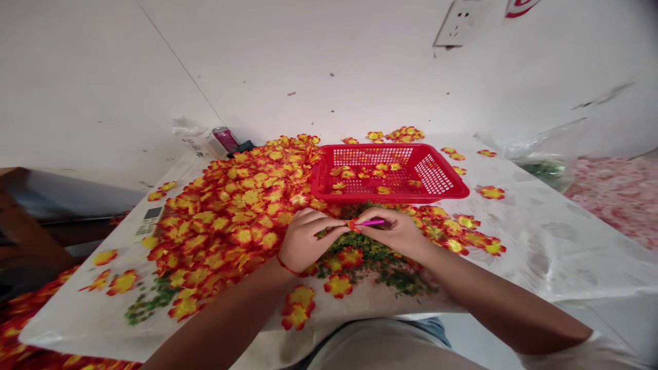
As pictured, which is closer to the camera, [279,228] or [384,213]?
[384,213]

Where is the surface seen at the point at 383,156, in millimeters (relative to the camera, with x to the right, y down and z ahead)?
(212, -134, 594)

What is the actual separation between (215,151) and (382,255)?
26.91 inches

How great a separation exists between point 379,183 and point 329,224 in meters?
0.282

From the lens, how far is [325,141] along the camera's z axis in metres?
0.693

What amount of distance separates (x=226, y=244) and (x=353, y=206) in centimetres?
30.7

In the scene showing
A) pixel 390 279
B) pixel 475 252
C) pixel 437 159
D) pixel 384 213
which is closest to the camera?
pixel 384 213

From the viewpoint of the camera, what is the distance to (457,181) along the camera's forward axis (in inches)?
14.76

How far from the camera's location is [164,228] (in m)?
0.388

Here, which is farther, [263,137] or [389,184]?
[263,137]

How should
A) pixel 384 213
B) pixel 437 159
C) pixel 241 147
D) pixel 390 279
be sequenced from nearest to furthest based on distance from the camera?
pixel 384 213 < pixel 390 279 < pixel 437 159 < pixel 241 147

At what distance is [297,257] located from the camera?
0.273 meters

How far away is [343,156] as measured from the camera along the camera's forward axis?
59.6 centimetres

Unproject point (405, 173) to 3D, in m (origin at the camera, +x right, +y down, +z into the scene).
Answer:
(0.255, -0.045, 0.522)

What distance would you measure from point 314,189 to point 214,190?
27.1 cm

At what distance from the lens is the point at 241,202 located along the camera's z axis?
0.393 metres

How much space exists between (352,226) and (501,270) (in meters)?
0.338

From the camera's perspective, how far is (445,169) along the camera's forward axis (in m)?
0.408

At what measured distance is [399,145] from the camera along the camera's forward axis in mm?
498

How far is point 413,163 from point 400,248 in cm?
37.9

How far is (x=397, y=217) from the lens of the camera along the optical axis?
0.275 m

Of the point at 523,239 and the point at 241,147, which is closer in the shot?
the point at 523,239

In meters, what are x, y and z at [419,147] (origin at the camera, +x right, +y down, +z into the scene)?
(0.279, -0.144, 0.482)
